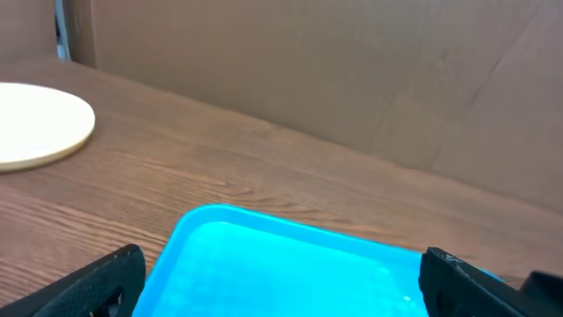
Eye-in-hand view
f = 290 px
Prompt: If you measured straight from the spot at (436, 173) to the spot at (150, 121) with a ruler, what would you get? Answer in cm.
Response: 59.5 cm

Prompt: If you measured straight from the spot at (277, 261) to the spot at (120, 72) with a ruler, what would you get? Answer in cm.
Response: 59.4 cm

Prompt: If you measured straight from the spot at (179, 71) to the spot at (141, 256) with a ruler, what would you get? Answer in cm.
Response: 59.7 cm

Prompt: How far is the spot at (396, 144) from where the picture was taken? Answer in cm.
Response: 61.3 cm

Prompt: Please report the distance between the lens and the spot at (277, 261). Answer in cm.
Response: 30.3 cm

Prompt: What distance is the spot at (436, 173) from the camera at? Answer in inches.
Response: 25.0 in

